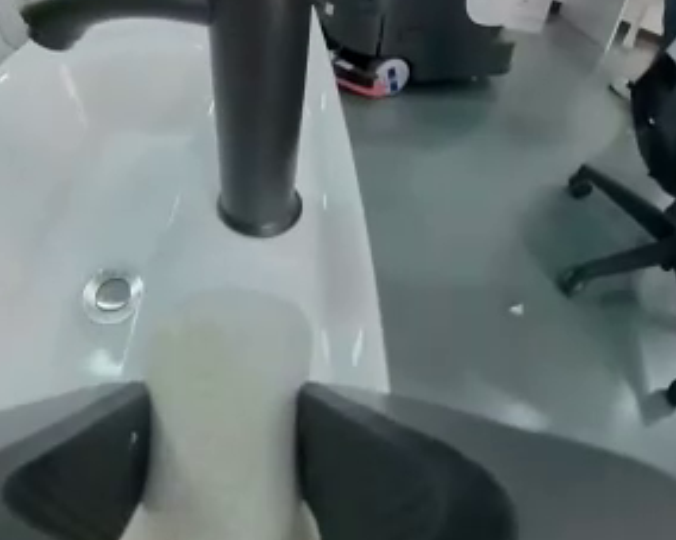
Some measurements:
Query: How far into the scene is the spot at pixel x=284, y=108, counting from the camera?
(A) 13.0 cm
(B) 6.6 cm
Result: A
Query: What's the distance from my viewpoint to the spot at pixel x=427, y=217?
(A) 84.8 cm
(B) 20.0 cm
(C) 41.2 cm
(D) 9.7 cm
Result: A
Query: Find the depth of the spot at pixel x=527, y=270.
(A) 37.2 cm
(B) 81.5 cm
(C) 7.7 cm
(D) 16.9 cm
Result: B
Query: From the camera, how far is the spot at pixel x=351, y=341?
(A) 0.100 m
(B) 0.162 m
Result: B
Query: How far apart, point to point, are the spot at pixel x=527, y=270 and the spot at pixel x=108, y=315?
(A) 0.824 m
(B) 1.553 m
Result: A
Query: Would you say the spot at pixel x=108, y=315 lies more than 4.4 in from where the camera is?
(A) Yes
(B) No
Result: A
